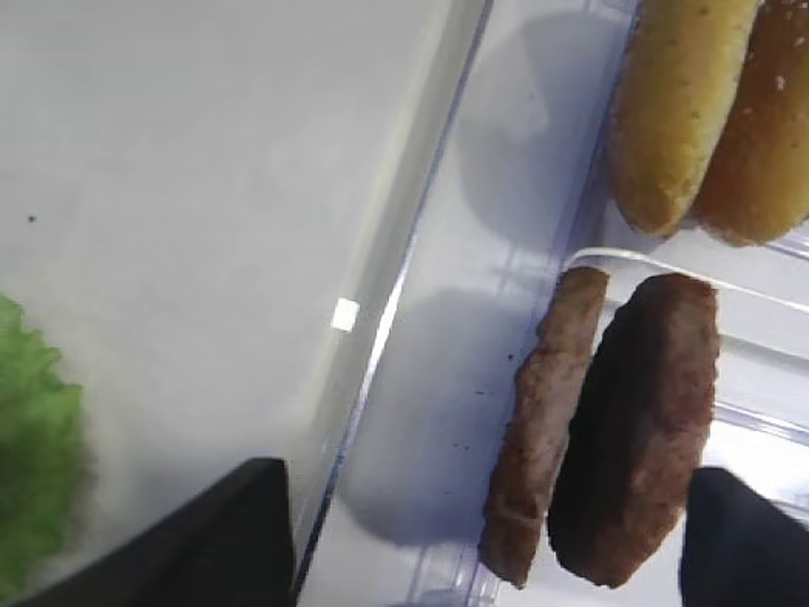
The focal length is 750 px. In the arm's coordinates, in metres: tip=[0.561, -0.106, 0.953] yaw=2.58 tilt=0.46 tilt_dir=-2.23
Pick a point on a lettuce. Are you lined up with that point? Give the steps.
Lettuce: at (39, 405)
Spot straight below the gripper: (481, 470)
Error right in the picture ≈ -0.133 m
Error up in the picture ≈ 0.016 m
Picture right, in the arm's axes = (cos(yaw), sin(yaw)) = (cos(2.58), sin(2.58)) = (-0.846, 0.533)
Picture up, in the arm's axes = (-sin(yaw), cos(yaw)) = (-0.533, -0.846)
Move = error right × picture right + error up × picture up = -0.133 × (-0.846, 0.533) + 0.016 × (-0.533, -0.846) = (0.104, -0.084) m
New position = tip + move = (0.561, -0.106) + (0.104, -0.084) = (0.665, -0.190) m
Distance to move = √(0.104² + (-0.084)²) = 0.134 m
Lined up (within 0.02 m)? 0.134 ≥ 0.02, so no
